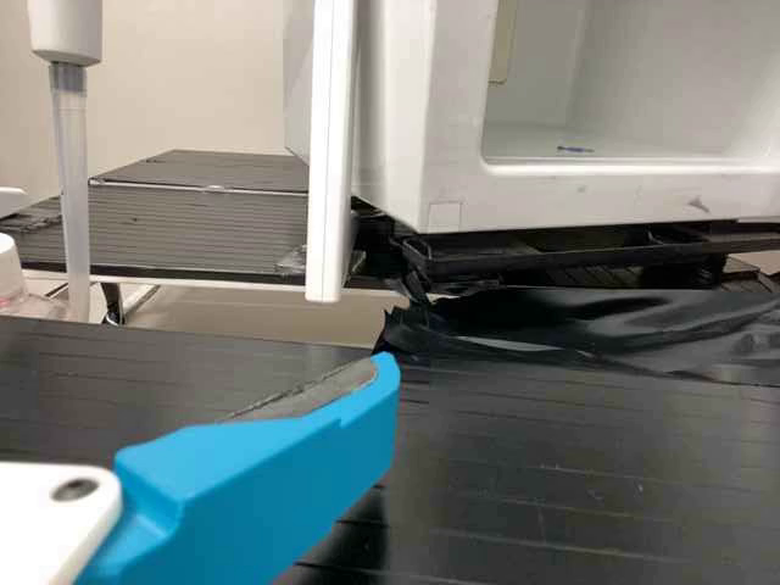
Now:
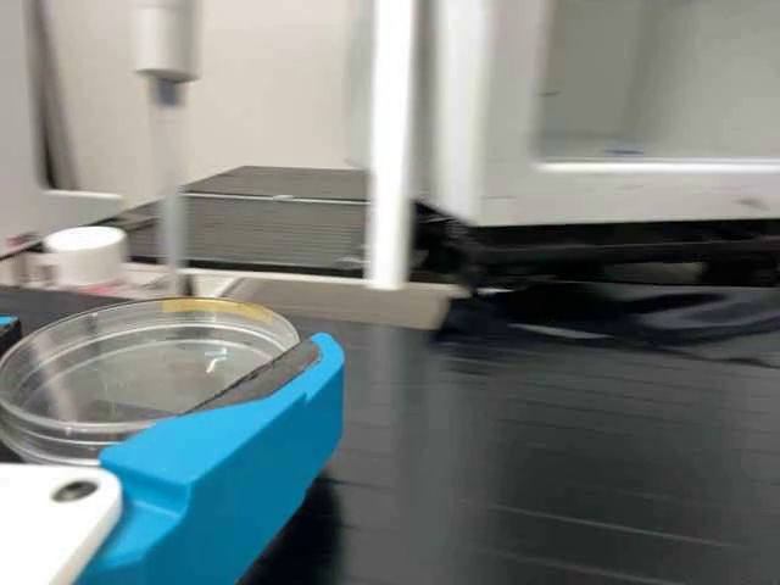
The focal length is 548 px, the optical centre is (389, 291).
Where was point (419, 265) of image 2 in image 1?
[357, 268]
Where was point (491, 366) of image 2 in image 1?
[435, 390]
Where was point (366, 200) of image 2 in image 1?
[308, 192]
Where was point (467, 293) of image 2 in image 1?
[407, 301]
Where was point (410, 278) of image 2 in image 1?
[347, 284]
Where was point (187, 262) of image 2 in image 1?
[100, 266]
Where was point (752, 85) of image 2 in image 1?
[695, 81]
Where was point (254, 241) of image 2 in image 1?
[179, 240]
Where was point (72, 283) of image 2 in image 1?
out of view
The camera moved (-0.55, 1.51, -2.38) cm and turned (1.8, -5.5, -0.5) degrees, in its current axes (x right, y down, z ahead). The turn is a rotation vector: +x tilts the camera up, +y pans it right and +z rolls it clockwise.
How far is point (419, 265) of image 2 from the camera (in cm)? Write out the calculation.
Same point in image 1: (357, 268)
Lens distortion: small
Without the rotation = (357, 268) rotated by (-1.8, 5.5, 0.5) degrees = (410, 285)
Shift in y = 285 − 265 = 20 px
Pixels from centre = 285 − 291 = -6 px
Depth = (focal length × move down − pixels from centre × move ahead) ÷ shift = (548 × 1.51 − (-6) × (-2.38)) ÷ 20 = (827.48 − 14.28) ÷ 20 = 813.2 ÷ 20 = 40.7 cm
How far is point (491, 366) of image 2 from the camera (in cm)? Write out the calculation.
Same point in image 1: (435, 390)
Lens distortion: small
Without the rotation = (435, 390) rotated by (-1.8, 5.5, 0.5) degrees = (488, 410)
Shift in y = 410 − 366 = 44 px
Pixels from centre = 410 − 291 = 119 px
Depth = (focal length × move down − pixels from centre × move ahead) ÷ shift = (548 × 1.51 − 119 × (-2.38)) ÷ 44 = (827.48 − (-283.22)) ÷ 44 = 1110.7 ÷ 44 = 25.2 cm
